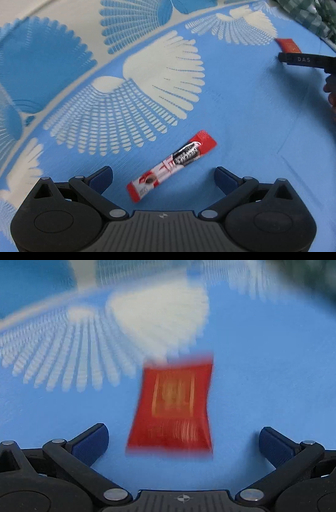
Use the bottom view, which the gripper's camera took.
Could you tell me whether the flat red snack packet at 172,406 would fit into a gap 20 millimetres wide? no
